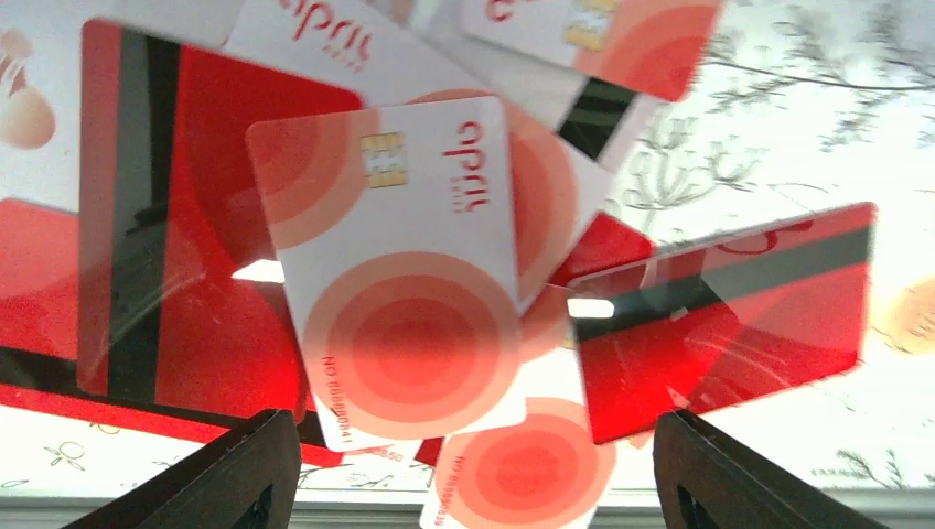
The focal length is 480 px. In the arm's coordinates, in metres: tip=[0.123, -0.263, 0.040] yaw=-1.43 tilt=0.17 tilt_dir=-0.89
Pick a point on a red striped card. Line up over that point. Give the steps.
Red striped card: at (718, 320)
Going straight down, the gripper lands at: (461, 357)
Offset right in the picture ~ 0.070 m
Offset up in the picture ~ 0.005 m
Picture right, in the arm's axes = (cos(yaw), sin(yaw)) = (cos(-1.43), sin(-1.43)) = (0.140, -0.990)
Picture up, in the arm's axes = (-sin(yaw), cos(yaw)) = (0.990, 0.140)
Move = offset right * picture right + offset up * picture up = 0.070 * (0.140, -0.990) + 0.005 * (0.990, 0.140) = (0.015, -0.069) m
Target = tip + move = (0.123, -0.263) + (0.015, -0.069) = (0.138, -0.332) m
Distance to move = sqrt(0.015**2 + (-0.069)**2) = 0.071 m
Lined up already (within 0.02 m)? 0.071 >= 0.02, so no
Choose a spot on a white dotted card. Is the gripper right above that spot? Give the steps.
White dotted card: at (397, 285)
Going straight down, the gripper lands at: (461, 357)
Offset right in the picture ~ -0.015 m
Offset up in the picture ~ 0.021 m
Picture right, in the arm's axes = (cos(yaw), sin(yaw)) = (cos(-1.43), sin(-1.43)) = (0.140, -0.990)
Picture up, in the arm's axes = (-sin(yaw), cos(yaw)) = (0.990, 0.140)
Move = offset right * picture right + offset up * picture up = -0.015 * (0.140, -0.990) + 0.021 * (0.990, 0.140) = (0.019, 0.018) m
Target = tip + move = (0.123, -0.263) + (0.019, 0.018) = (0.142, -0.245) m
Distance to move = sqrt(0.019**2 + 0.018**2) = 0.026 m
Lined up (within 0.02 m)? 0.026 >= 0.02, so no
